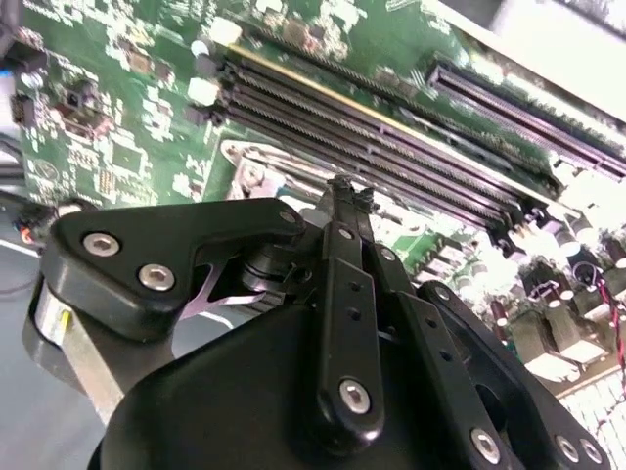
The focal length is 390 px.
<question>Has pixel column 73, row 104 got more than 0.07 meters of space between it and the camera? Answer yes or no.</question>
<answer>yes</answer>
